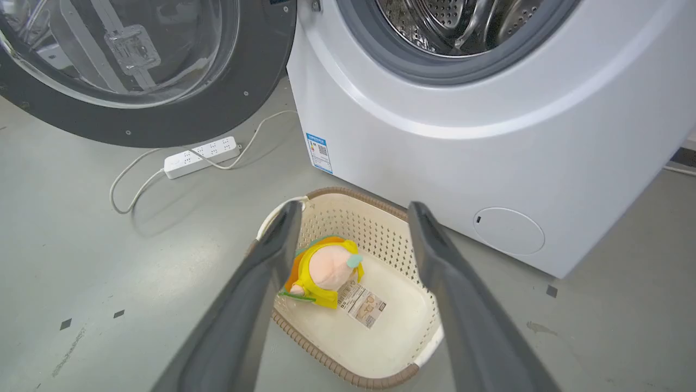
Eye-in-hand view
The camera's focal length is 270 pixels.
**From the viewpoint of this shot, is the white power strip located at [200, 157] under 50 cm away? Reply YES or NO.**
NO

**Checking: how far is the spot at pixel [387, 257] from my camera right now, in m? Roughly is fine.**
about 0.51 m

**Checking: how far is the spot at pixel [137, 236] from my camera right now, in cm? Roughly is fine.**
about 69 cm

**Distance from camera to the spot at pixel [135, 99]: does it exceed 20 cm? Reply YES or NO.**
YES

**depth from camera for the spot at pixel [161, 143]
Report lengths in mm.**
about 464 mm

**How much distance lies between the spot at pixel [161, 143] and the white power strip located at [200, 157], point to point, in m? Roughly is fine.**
about 0.43 m

